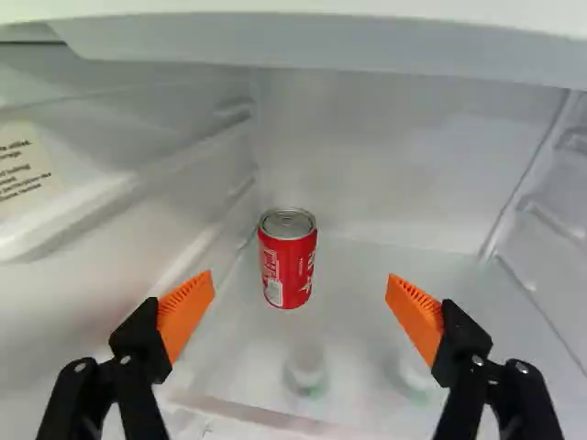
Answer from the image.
Prompt: For this image, is the camera closer to pixel x=379, y=412 or not, when compared with pixel x=251, y=130?
[a] Yes
[b] No
Response: [a]

Prompt: quick q: the red can at x=287, y=258 farther from cam than pixel x=105, y=69?
[a] Yes
[b] No
Response: [a]

Prompt: I'd like the distance from the camera to pixel x=308, y=237.
[a] 20 centimeters
[b] 41 centimeters
[c] 5 centimeters
[d] 10 centimeters
Response: [a]

